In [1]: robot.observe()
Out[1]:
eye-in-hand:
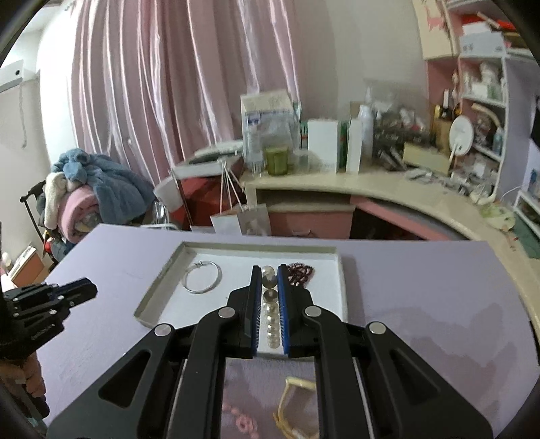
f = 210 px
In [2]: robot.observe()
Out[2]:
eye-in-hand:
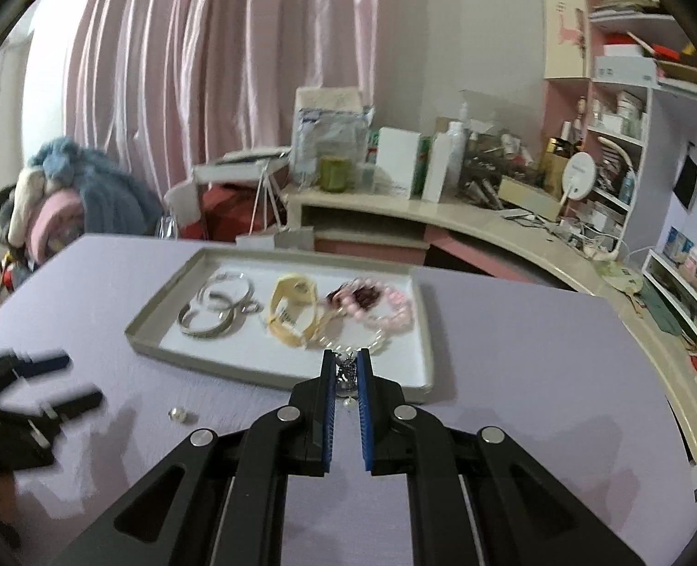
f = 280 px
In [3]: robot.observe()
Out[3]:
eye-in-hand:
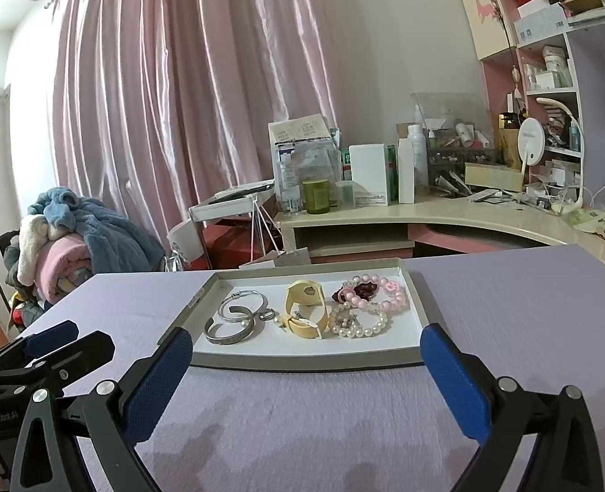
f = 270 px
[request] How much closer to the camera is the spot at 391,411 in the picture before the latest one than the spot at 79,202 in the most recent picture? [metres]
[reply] 0.847 m.
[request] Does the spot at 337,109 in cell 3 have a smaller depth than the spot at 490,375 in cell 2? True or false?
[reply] False.
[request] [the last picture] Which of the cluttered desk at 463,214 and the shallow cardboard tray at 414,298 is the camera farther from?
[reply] The cluttered desk.
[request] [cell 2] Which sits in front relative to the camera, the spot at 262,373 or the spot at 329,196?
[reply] The spot at 262,373.
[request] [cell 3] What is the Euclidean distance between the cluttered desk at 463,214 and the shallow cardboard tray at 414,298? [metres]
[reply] About 0.475 m.
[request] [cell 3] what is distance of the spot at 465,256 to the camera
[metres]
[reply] About 0.405 m.
